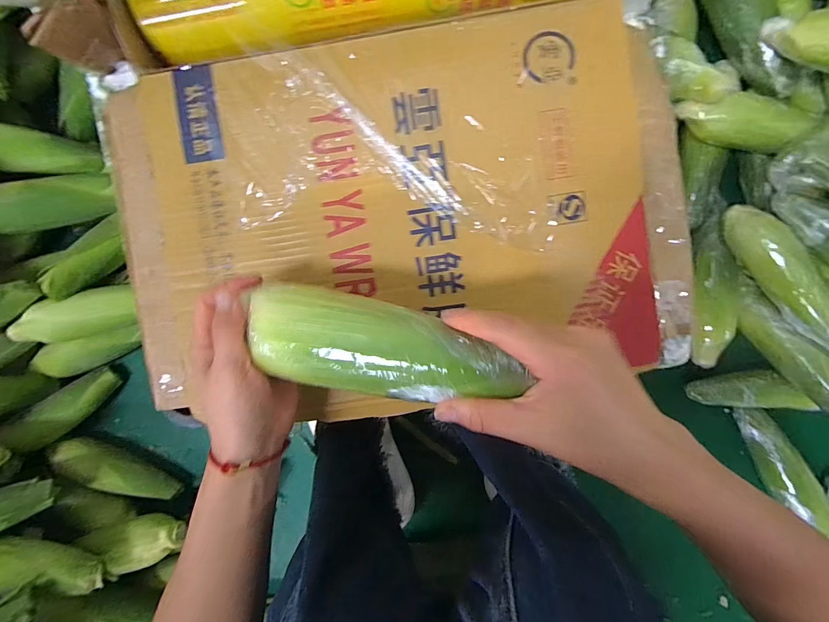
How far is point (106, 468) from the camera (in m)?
0.59
